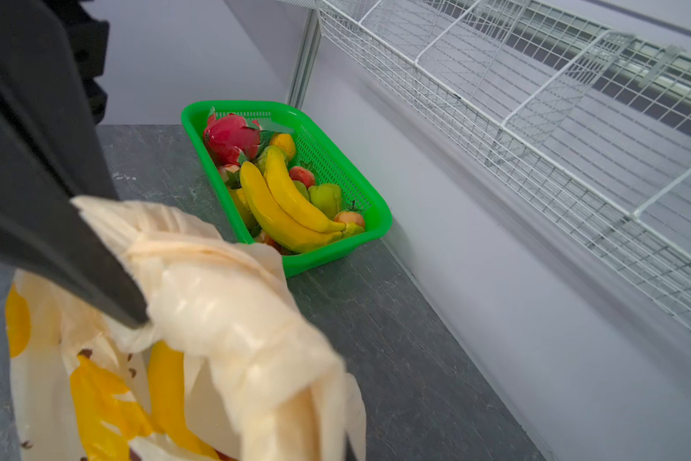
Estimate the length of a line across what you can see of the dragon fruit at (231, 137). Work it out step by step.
Actual size ≈ 8.7 cm
Endpoints: (229, 164), (233, 114)
Size in the image = √((233 - 229)² + (164 - 114)²) = 50 px
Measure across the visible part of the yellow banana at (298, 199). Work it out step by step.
Actual size ≈ 14.0 cm
Endpoints: (266, 164), (327, 232)
Size in the image = √((327 - 266)² + (232 - 164)²) = 91 px
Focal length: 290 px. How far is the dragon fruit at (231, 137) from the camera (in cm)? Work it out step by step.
Distance from the camera = focal length × actual size / size in the image = 290 × 8.7 / 50 = 50.5 cm
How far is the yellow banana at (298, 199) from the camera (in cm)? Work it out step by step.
Distance from the camera = focal length × actual size / size in the image = 290 × 14.0 / 91 = 44.6 cm
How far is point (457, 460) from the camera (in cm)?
35.5
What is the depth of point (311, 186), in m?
0.539
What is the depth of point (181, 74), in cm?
62.3
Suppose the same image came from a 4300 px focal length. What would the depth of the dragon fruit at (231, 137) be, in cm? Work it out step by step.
Distance from the camera = focal length × actual size / size in the image = 4300 × 8.7 / 50 = 748.2 cm
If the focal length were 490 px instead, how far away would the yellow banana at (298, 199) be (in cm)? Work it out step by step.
Distance from the camera = focal length × actual size / size in the image = 490 × 14.0 / 91 = 75.4 cm
